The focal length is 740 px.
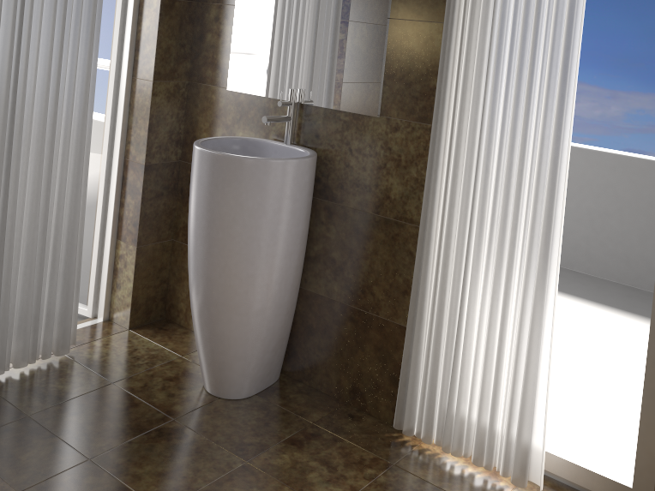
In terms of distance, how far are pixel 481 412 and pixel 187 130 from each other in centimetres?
166

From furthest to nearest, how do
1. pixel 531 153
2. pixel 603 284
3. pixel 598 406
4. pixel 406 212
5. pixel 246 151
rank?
pixel 603 284 > pixel 598 406 > pixel 246 151 > pixel 406 212 > pixel 531 153

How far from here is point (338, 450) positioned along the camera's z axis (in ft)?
8.81

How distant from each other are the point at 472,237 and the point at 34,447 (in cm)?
150

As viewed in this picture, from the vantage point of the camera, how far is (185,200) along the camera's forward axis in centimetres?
335

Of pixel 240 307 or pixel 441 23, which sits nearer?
pixel 441 23

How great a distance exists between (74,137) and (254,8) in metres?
0.87

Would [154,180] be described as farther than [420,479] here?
Yes

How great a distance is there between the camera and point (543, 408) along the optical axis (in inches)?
98.5

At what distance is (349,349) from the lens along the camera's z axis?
2.93 meters

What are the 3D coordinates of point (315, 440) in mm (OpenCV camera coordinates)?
(-41, 622, 2723)

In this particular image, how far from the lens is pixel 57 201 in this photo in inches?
112

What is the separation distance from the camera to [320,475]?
2545 mm

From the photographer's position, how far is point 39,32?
8.41 ft

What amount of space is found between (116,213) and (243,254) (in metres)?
0.93

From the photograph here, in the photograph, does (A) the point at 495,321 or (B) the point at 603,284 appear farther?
(B) the point at 603,284

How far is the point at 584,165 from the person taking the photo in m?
4.83

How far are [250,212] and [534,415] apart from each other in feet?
3.61

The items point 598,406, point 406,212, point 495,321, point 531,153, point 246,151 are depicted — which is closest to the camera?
point 531,153

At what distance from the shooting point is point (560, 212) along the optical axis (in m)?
2.34

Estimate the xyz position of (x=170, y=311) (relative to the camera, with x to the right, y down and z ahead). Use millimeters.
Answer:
(-703, 279, 3513)

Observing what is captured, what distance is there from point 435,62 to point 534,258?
0.71m

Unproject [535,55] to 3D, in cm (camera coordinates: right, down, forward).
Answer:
(65, -58, 225)
